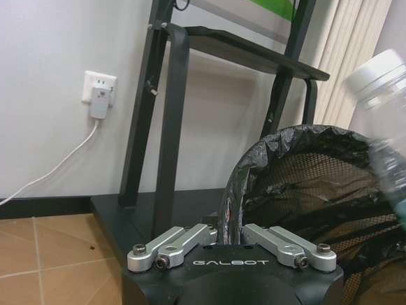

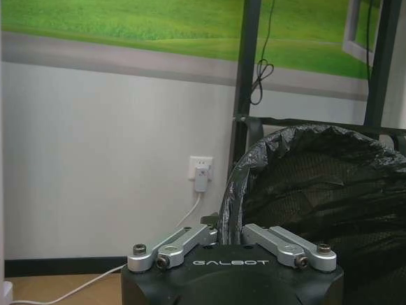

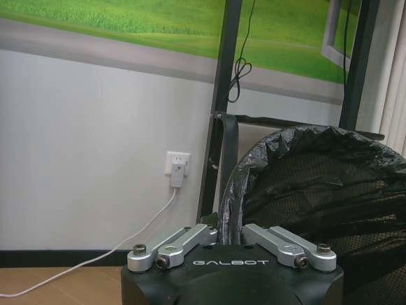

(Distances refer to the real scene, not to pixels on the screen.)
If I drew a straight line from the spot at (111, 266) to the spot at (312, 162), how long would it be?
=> Somewhere around 929 mm.
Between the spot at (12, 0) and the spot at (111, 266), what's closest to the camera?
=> The closer one is the spot at (12, 0).
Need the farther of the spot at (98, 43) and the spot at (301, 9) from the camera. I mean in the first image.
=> I'd go with the spot at (301, 9).
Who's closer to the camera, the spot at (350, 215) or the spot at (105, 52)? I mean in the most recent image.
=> Should be the spot at (350, 215).
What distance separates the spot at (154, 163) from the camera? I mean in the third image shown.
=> It's 976 mm away.
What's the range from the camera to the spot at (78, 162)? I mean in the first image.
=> About 815 mm from the camera.
